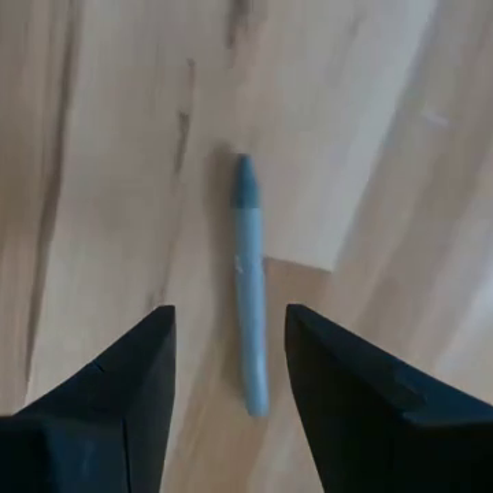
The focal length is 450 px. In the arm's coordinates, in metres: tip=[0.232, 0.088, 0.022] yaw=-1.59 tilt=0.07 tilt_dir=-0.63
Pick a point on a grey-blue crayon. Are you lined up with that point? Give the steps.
Grey-blue crayon: at (245, 196)
Where the gripper would land: (224, 275)
Error right in the image ≈ 0.006 m
Error up in the image ≈ 0.025 m
Image right, in the arm's axes = (cos(yaw), sin(yaw)) = (cos(-1.59), sin(-1.59)) = (-0.019, -1.000)
Image up, in the arm's axes = (-sin(yaw), cos(yaw)) = (1.000, -0.019)
Move = error right × image right + error up × image up = 0.006 × (-0.019, -1.000) + 0.025 × (1.000, -0.019) = (0.025, -0.006) m
New position = tip + move = (0.232, 0.088) + (0.025, -0.006) = (0.257, 0.082) m
Length of the move = √(0.025² + (-0.006)²) = 0.026 m
Lined up (within 0.02 m)? 0.026 ≥ 0.02, so no
